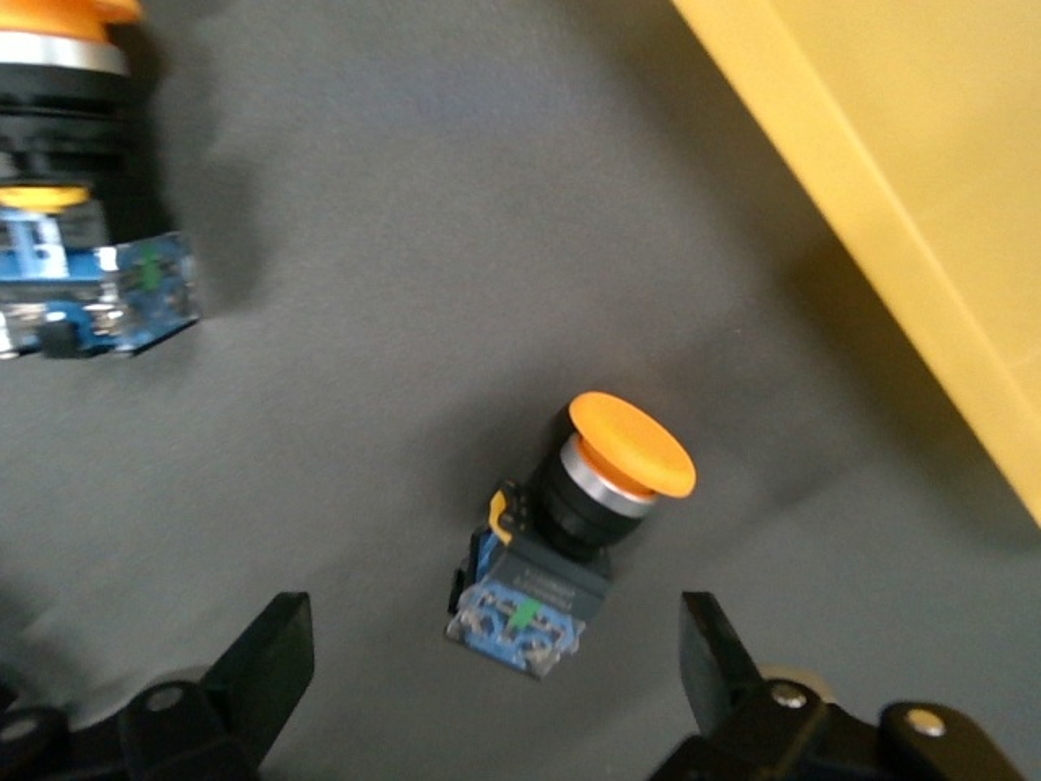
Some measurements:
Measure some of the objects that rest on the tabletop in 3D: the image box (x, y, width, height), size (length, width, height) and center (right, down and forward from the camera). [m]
1. orange push button switch: [569, 392, 127, 106], [0.035, 0.017, 0.027], [0.029, 0.014, 0.173] m

